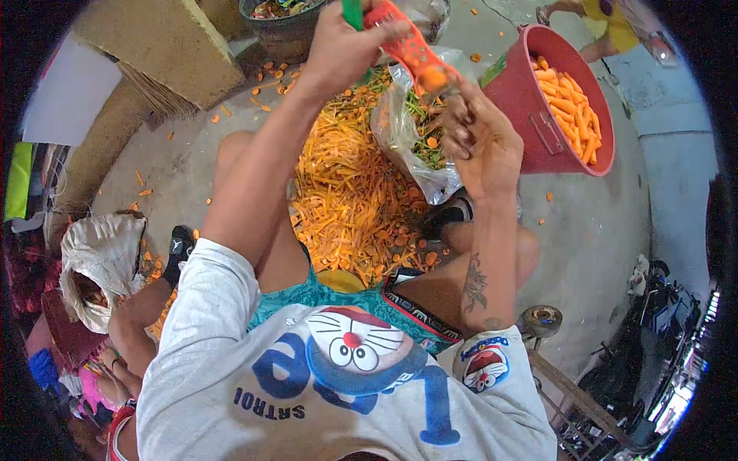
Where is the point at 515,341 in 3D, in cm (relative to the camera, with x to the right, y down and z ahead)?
(22.3, 16.0, 27.4)

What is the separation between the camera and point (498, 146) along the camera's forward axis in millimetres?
203

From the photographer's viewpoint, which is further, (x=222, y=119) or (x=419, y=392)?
(x=222, y=119)

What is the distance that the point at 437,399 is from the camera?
201 mm

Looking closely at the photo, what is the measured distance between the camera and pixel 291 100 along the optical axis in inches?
7.75

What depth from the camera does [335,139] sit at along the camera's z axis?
706 mm

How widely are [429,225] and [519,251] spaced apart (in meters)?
0.52

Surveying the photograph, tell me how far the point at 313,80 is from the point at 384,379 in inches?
12.86

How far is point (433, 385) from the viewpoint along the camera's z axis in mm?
218

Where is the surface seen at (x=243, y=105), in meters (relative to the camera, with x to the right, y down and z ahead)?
(-0.466, -0.491, 0.714)

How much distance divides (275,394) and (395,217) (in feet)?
2.39

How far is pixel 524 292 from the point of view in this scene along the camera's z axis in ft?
3.29

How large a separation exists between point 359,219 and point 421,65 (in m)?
0.63

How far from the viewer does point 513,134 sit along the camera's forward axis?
0.20 metres

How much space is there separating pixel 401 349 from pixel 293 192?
2.173 feet

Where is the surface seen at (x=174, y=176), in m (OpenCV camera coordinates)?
(-0.787, -0.237, 0.715)

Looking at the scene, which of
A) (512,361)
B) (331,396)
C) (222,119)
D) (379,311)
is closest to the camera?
(331,396)

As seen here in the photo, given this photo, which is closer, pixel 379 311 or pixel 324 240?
pixel 379 311

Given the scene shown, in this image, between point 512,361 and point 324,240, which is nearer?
point 512,361

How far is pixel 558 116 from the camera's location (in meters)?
0.40

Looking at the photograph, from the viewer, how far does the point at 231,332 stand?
17.8 cm

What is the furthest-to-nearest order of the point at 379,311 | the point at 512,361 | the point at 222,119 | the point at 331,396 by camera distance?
the point at 222,119, the point at 379,311, the point at 512,361, the point at 331,396

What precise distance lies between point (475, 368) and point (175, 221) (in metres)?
1.05
